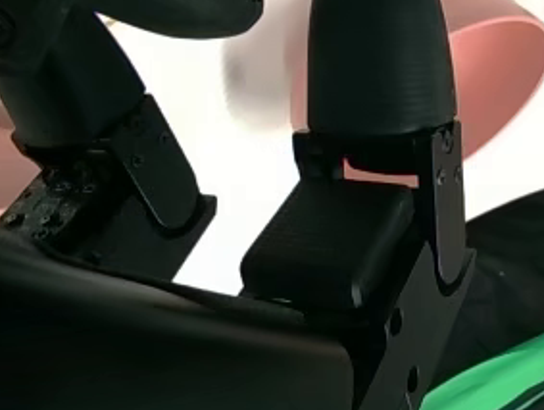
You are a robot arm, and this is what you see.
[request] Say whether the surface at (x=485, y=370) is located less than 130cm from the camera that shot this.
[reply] yes
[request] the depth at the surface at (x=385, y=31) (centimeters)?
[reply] Roughly 13cm.
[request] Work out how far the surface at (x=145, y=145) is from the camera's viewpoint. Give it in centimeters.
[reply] 12cm.
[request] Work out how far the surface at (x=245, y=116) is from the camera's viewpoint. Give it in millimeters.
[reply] Looks like 363mm.
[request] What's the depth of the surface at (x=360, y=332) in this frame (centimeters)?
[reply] I'd say 11cm.
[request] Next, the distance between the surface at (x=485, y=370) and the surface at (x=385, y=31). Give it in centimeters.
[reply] Best guess: 76cm.
